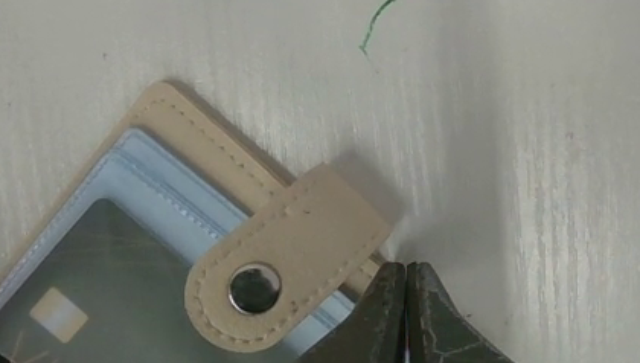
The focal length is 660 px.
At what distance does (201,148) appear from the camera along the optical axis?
155 mm

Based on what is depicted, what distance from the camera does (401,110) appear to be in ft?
0.484

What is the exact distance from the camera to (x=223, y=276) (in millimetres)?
152

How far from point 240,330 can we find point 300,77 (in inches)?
2.32

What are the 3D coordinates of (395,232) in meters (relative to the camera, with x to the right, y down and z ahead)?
(0.018, 0.012, 0.152)

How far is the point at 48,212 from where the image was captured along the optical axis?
16.6cm

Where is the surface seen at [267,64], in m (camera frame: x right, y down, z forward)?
(-0.011, -0.026, 0.151)

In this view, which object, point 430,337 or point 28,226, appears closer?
point 430,337

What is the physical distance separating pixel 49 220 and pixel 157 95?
40 millimetres

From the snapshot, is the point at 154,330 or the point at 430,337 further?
the point at 154,330

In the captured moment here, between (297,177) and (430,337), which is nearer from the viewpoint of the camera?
(430,337)

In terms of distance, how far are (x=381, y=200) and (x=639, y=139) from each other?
0.196ft

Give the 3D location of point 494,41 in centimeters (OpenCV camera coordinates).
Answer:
(3.8, -3.1, 14.1)

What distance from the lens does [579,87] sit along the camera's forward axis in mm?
140

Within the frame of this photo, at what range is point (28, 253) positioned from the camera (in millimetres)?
167

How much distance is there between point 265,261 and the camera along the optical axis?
15.1cm

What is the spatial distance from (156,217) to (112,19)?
0.149 ft

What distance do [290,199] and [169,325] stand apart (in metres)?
0.045

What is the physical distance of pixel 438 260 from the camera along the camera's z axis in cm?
15.2

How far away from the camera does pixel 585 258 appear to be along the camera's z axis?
14.6 centimetres
